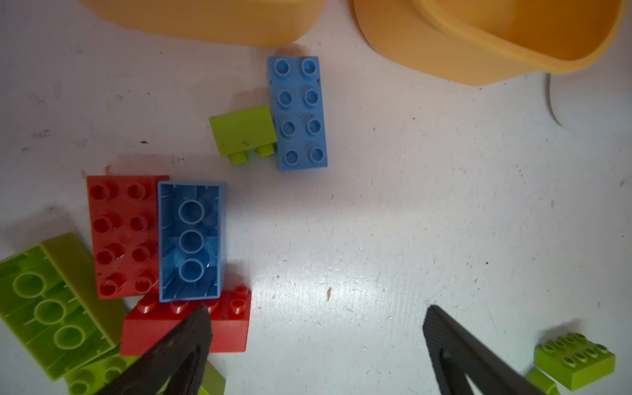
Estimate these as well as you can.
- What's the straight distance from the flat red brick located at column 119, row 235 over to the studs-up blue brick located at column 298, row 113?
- I get 4.7 inches.
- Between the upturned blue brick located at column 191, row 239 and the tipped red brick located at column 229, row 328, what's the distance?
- Roughly 2.1 inches.
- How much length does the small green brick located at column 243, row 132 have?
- It's about 1.2 inches long.
